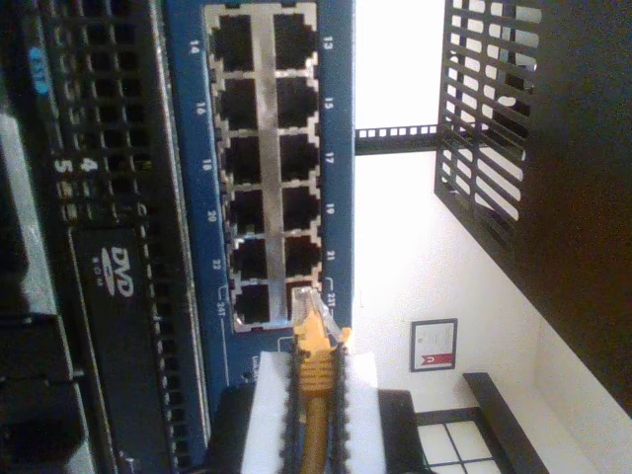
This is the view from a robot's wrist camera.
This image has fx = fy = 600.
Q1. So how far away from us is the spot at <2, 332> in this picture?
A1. Approximately 149 mm.

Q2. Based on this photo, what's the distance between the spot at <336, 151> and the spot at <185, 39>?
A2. Approximately 45 mm.

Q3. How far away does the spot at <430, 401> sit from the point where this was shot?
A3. Approximately 3573 mm.

